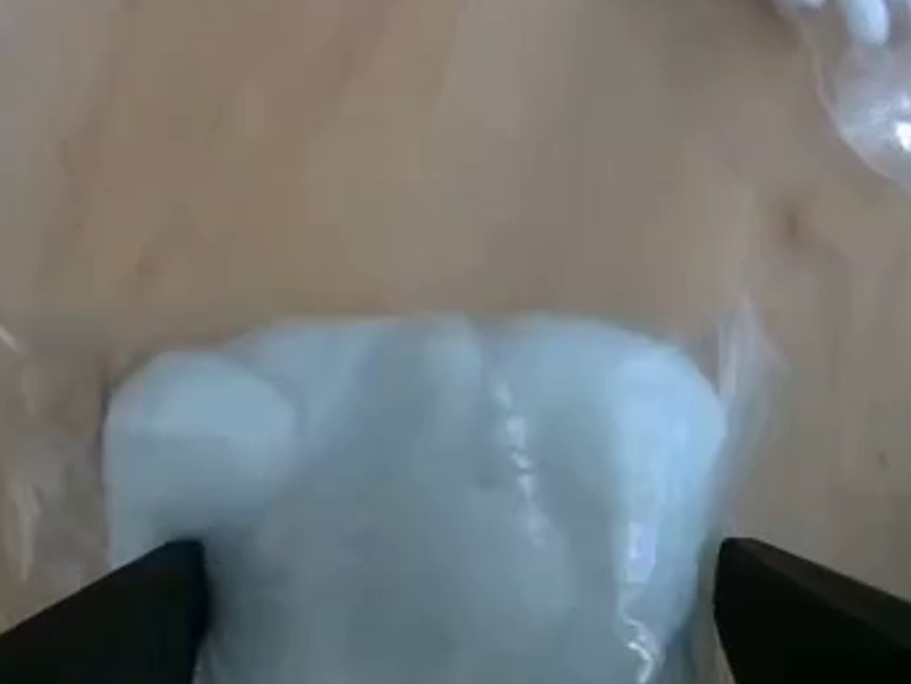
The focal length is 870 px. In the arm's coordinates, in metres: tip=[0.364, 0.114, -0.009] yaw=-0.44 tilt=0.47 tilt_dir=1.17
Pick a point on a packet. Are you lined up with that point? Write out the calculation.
Packet: at (414, 544)
Where the gripper would land: (479, 591)
Error right in the image ≈ -0.007 m
Error up in the image ≈ 0.006 m
Image right, in the arm's axes = (cos(yaw), sin(yaw)) = (cos(-0.44), sin(-0.44)) = (0.905, -0.426)
Image up, in the arm's axes = (-sin(yaw), cos(yaw)) = (0.426, 0.905)
Move = error right × image right + error up × image up = -0.007 × (0.905, -0.426) + 0.006 × (0.426, 0.905) = (-0.004, 0.008) m
Target = tip + move = (0.364, 0.114) + (-0.004, 0.008) = (0.360, 0.122) m
Length of the move = √((-0.004)² + 0.008²) = 0.009 m
Lined up (within 0.02 m)? 0.009 < 0.02, so yes
